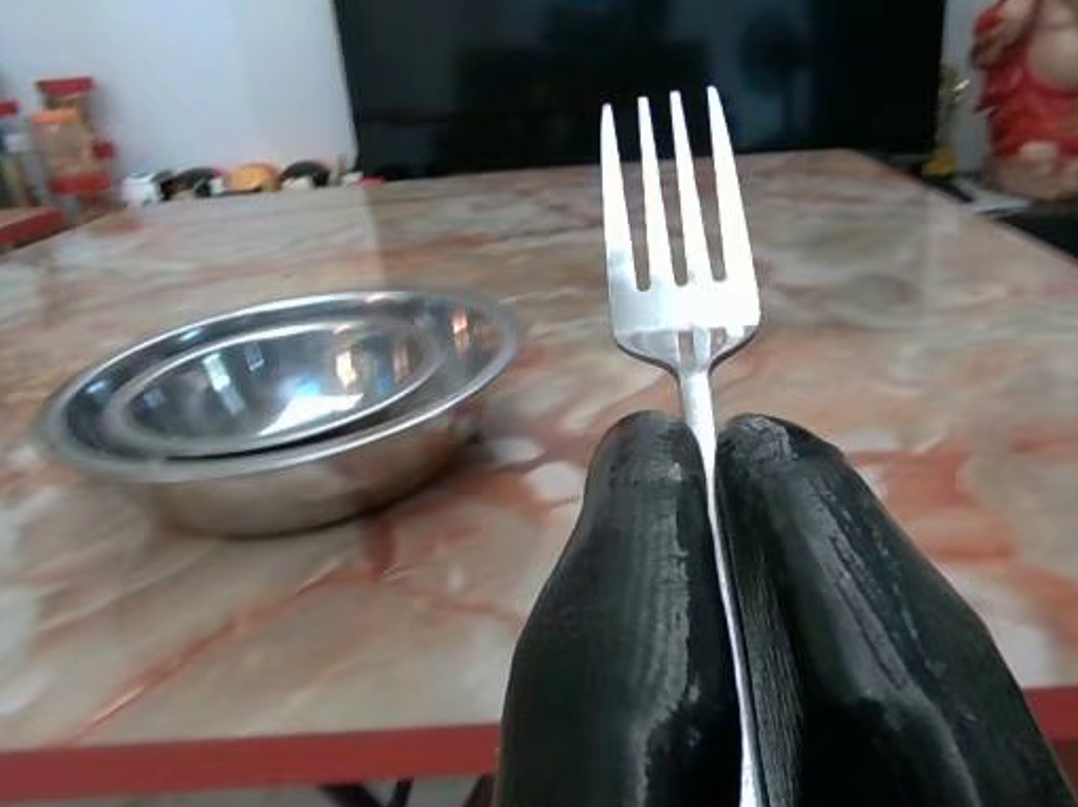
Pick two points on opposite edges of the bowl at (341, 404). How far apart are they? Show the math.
Real size: about 13.7 cm
Opposite edges: (68, 462), (502, 371)
Size in the image = sqrt((502 - 68)^2 + (462 - 371)^2) = 443 px
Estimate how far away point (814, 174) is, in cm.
79.9
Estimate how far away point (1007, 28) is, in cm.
140.6
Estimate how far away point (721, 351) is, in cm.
12.5
